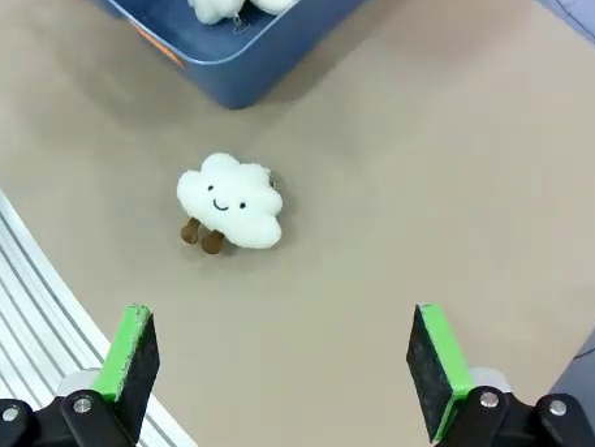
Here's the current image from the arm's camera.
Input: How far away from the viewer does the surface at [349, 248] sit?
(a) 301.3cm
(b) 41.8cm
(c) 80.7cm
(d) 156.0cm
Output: b
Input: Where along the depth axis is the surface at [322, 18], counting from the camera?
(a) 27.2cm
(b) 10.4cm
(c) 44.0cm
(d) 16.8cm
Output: c
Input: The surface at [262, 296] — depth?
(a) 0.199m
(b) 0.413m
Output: b
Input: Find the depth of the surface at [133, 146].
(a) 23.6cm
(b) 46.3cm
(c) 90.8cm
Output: b
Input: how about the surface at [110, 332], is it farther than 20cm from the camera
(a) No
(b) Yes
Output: b
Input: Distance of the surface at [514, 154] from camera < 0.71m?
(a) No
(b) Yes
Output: b
